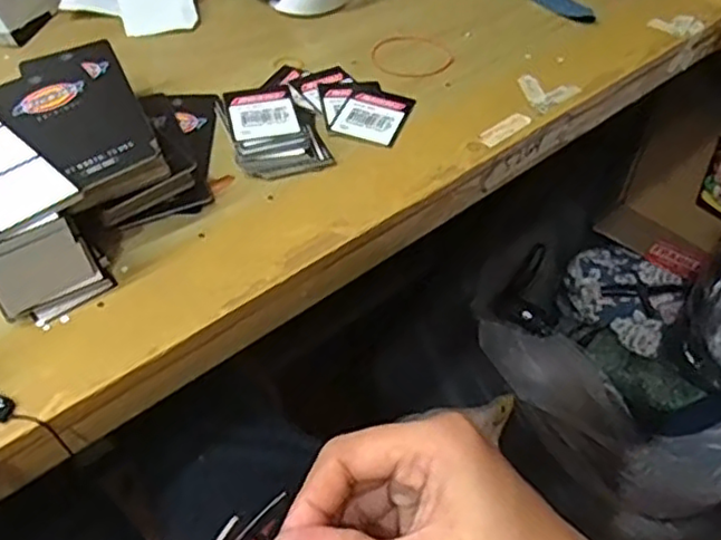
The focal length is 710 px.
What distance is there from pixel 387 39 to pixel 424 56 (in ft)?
0.10

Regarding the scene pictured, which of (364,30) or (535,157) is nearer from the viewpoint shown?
(535,157)

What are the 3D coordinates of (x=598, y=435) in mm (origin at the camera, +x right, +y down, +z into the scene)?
(270, 188, 801)

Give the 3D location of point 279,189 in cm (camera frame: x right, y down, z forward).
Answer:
(-4.2, -4.2, 36.7)

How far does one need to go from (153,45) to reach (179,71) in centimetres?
3.9

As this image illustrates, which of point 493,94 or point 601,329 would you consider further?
point 601,329

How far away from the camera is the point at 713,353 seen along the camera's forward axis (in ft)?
2.55

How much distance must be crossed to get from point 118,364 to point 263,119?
0.16m

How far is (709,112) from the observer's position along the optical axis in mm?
1008

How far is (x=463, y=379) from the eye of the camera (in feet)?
3.37

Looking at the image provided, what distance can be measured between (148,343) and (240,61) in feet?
0.75

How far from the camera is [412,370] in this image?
113.9cm

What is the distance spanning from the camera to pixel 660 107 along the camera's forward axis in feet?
3.29

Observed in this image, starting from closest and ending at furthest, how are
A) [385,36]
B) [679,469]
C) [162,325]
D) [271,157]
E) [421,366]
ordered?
[162,325] < [271,157] < [385,36] < [679,469] < [421,366]

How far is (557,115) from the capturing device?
0.41 m

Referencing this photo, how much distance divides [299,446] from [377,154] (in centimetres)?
19.6

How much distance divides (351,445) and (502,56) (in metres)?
0.31

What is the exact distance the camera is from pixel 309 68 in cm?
44.7

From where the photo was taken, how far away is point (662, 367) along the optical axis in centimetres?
86.3

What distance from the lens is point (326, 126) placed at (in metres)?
0.40

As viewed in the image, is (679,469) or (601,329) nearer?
(679,469)

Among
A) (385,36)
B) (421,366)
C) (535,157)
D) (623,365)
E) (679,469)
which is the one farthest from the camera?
(421,366)

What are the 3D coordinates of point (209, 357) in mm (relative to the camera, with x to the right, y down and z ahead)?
(-69, 40, 324)
